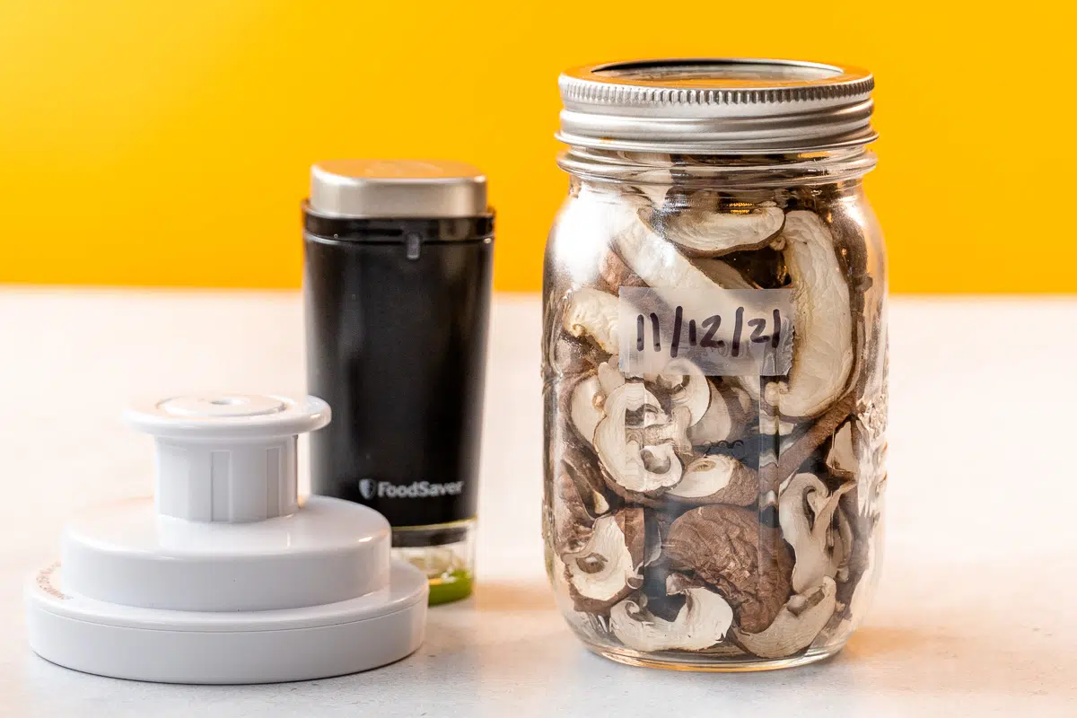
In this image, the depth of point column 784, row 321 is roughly 25.1 inches.
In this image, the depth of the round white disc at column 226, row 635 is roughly 25.7 inches.
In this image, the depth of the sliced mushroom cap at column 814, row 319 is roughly 25.3 inches.
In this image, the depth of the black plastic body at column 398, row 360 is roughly 28.9 inches.
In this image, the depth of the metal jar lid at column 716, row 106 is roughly 24.6 inches.
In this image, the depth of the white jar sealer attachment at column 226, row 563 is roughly 25.7 inches.
